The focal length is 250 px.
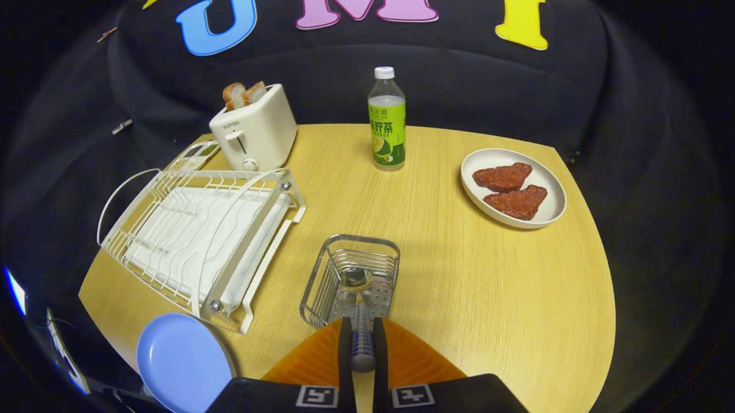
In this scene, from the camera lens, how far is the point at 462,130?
2.009 ft

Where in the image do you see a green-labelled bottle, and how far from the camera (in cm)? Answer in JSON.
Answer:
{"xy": [387, 123], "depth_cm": 35.9}

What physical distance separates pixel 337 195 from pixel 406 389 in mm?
361

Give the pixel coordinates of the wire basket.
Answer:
[351, 248]

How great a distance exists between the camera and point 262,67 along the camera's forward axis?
0.545 meters

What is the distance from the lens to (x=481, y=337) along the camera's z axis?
212mm

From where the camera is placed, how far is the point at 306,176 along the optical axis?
454 mm

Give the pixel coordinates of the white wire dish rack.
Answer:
(200,232)

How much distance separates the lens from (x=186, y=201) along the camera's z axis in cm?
43.1

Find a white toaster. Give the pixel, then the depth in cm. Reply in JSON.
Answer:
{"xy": [254, 134], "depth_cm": 39.3}

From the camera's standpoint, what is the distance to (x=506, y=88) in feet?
1.611

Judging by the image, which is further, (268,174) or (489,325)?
(268,174)

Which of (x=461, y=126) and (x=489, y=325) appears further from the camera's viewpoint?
(x=461, y=126)

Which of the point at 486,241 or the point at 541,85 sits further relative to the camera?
the point at 541,85

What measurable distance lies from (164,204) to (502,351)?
2.302ft

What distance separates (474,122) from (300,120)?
1.621ft

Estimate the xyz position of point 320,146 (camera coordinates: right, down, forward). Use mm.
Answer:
(-103, -152, 527)

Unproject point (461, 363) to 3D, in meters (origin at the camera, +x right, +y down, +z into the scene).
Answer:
(0.099, 0.185, 0.194)

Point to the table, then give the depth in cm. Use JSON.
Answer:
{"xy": [480, 282], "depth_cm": 26.4}

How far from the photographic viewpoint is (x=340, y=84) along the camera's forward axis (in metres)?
0.572

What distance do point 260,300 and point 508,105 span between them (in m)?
0.722

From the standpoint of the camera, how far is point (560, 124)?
0.516 meters

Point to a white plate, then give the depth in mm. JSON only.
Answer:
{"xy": [548, 202], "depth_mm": 331}
